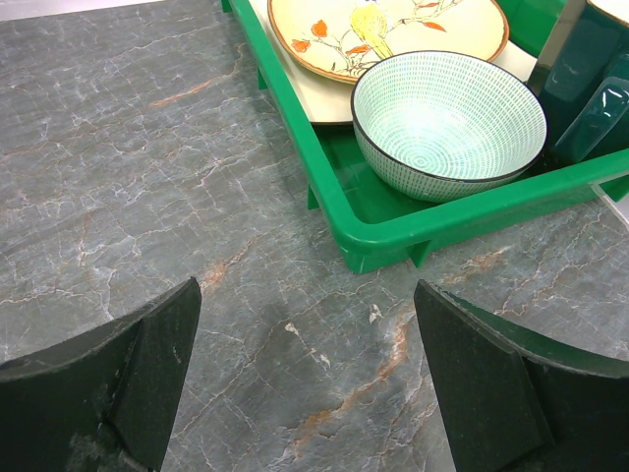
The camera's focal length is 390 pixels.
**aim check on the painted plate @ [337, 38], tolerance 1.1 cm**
no

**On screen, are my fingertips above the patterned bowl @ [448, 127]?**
no

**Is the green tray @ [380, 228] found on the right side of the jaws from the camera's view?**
yes

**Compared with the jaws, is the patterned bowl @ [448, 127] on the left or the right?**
right

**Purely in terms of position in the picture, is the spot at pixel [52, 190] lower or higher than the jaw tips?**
higher

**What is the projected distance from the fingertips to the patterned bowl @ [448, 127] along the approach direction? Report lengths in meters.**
0.143 m

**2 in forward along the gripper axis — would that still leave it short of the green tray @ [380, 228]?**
no

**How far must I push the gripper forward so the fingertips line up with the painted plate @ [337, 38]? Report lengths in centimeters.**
25.5 cm

